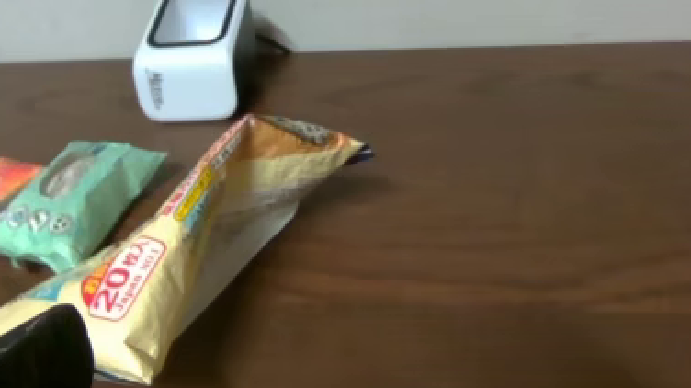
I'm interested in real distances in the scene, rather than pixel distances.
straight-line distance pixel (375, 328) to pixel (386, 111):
23 centimeters.
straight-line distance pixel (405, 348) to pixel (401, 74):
32 centimeters.
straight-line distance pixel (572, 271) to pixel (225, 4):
38 centimeters.
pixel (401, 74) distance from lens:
56 centimeters.
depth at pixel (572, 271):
33 centimeters.
